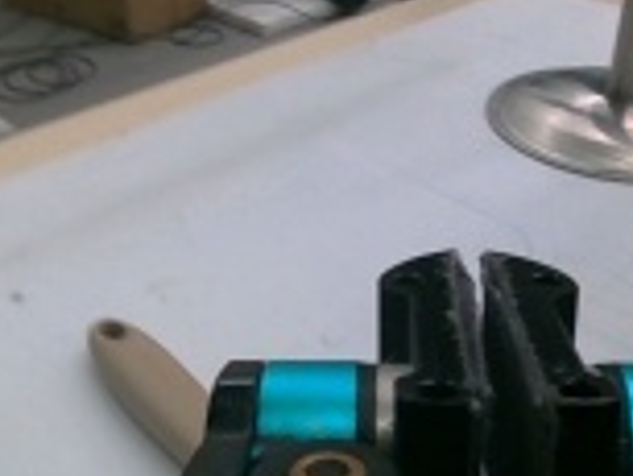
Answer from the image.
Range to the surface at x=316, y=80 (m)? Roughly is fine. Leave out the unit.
0.56

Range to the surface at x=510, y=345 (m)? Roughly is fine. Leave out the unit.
0.08

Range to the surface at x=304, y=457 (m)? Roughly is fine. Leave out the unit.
0.07

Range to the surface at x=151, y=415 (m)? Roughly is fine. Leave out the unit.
0.30

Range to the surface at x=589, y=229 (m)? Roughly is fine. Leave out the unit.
0.41

